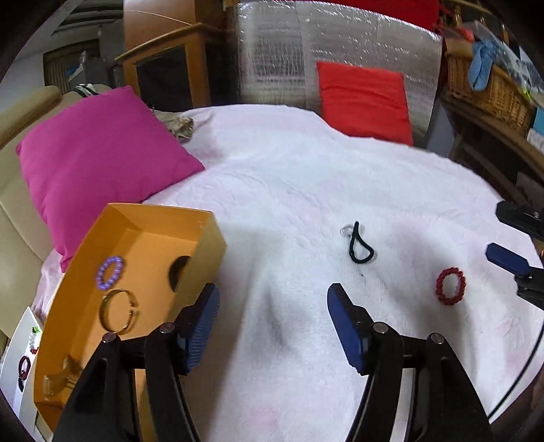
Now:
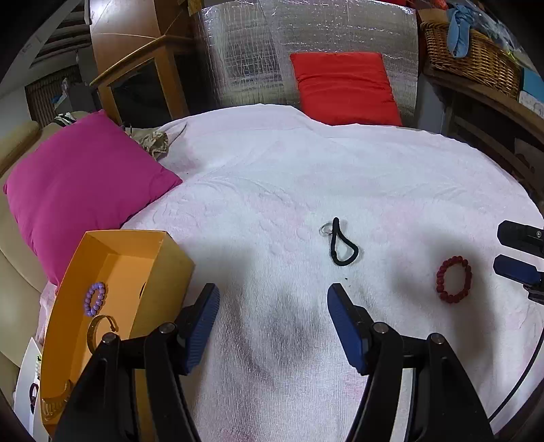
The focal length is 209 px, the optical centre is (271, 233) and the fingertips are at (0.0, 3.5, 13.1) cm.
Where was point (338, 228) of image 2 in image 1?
[357, 231]
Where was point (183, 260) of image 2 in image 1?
[219, 241]
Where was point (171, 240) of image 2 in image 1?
[213, 220]
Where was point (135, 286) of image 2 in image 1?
[162, 262]
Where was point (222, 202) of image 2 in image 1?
[251, 194]
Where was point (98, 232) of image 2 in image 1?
[123, 205]
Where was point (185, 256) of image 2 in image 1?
[221, 238]
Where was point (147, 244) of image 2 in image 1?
[183, 222]
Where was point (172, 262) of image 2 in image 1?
[212, 241]
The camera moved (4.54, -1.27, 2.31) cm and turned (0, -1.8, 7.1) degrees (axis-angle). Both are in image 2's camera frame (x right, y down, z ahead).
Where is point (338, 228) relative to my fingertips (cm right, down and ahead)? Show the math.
Match in image 1: (357, 231)
Lens distortion: too large to triangulate
Depth by eye ~ 24.9 cm
Right of the camera ~ 8.3 cm
Down from the camera ~ -0.6 cm
From the fingertips = (right, down, depth) - fingertips = (8.3, -0.6, 24.9) - (0.0, 3.5, 13.1) = (8.3, -4.1, 11.8) cm
Would closing now pinch that exact spot? no
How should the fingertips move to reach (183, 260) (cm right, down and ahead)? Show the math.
Match in image 1: (219, 241)
Lens distortion: too large to triangulate
Depth by eye ~ 20.8 cm
Right of the camera ~ -9.5 cm
Down from the camera ~ 3.0 cm
From the fingertips = (right, down, depth) - fingertips = (-9.5, 3.0, 20.8) - (0.0, 3.5, 13.1) = (-9.5, -0.5, 7.7) cm
Would closing now pinch that exact spot? no
